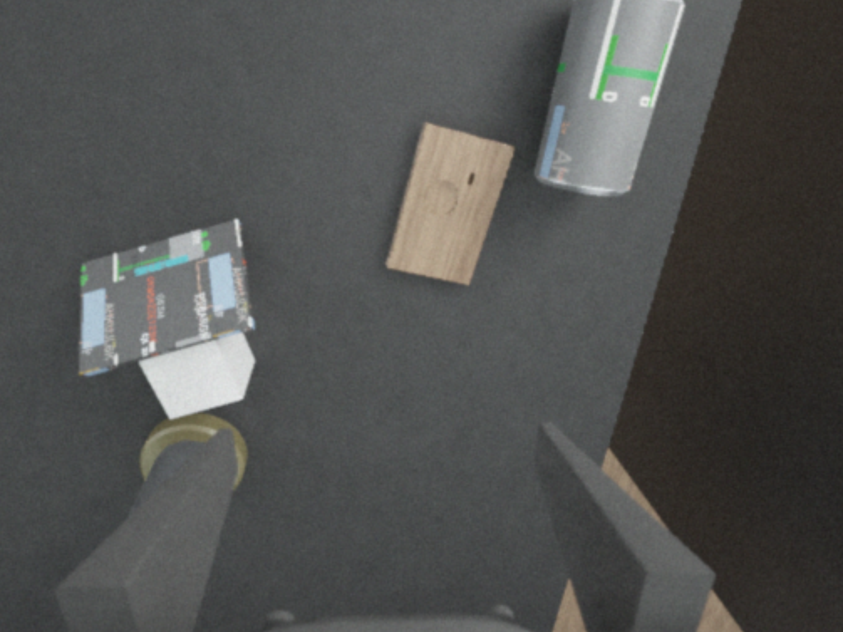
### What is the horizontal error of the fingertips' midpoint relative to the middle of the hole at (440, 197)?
6.4 cm

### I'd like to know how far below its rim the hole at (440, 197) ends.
0.3 cm

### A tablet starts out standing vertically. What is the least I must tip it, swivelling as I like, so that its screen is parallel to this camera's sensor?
63 degrees

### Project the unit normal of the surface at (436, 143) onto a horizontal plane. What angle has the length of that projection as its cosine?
90 degrees

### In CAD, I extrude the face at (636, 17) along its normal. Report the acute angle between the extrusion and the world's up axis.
15 degrees

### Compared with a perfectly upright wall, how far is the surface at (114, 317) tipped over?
42 degrees

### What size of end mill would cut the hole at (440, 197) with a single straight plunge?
2.7 cm

